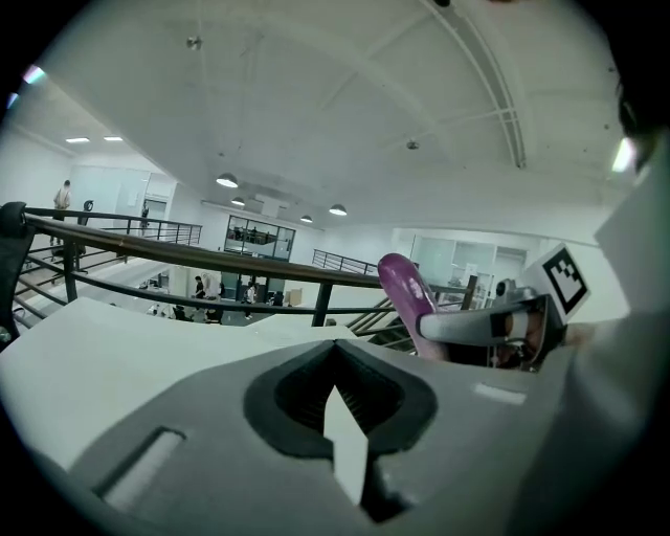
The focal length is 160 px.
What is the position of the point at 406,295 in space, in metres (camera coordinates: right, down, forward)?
(0.074, 0.031, 0.155)

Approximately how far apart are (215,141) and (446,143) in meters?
5.416

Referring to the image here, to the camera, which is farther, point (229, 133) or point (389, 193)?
point (389, 193)

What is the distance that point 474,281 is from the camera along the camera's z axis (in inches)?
96.34

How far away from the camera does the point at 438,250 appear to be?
192.84 inches

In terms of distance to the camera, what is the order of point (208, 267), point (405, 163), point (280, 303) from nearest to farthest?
1. point (208, 267)
2. point (405, 163)
3. point (280, 303)

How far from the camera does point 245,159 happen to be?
154.37 inches

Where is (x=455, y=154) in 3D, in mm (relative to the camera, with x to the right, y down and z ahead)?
(2467, -2306, 2372)

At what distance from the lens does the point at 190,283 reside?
621.7cm

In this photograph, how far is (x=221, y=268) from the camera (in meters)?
0.577

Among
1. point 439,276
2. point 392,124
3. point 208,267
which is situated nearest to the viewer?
point 208,267

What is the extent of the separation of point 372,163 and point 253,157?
3418 mm

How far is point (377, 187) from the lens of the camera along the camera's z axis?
15.698ft

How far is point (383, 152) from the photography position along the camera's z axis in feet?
10.296

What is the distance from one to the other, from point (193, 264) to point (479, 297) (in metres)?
5.837

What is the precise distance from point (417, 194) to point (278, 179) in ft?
15.381

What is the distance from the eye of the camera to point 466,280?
405.7 cm

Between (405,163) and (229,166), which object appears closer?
(405,163)

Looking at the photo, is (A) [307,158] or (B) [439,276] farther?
(B) [439,276]

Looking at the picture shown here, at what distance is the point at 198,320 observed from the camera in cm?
443.2

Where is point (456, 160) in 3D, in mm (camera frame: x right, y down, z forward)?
(2611, -2285, 2530)

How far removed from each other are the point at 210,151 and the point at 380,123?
459.3 cm

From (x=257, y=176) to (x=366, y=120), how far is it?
4447 mm
